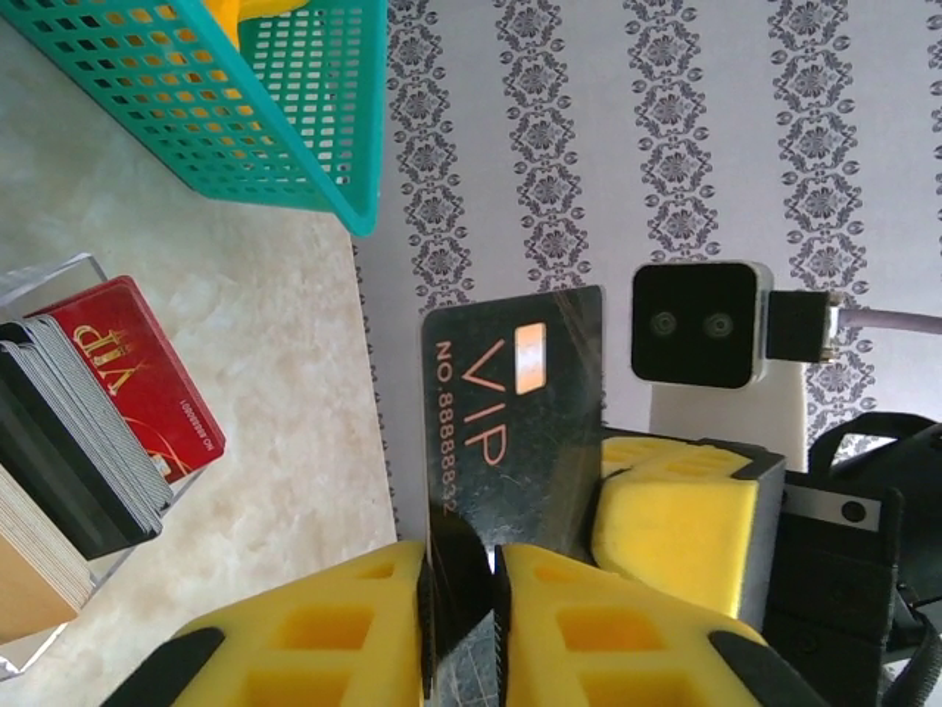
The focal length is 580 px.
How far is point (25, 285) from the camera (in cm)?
24.8
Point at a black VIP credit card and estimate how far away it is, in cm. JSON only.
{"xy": [511, 367], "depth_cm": 9.1}
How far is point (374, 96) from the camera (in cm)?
40.9
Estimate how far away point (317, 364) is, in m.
0.503
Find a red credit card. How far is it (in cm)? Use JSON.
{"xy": [109, 323], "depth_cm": 21.1}
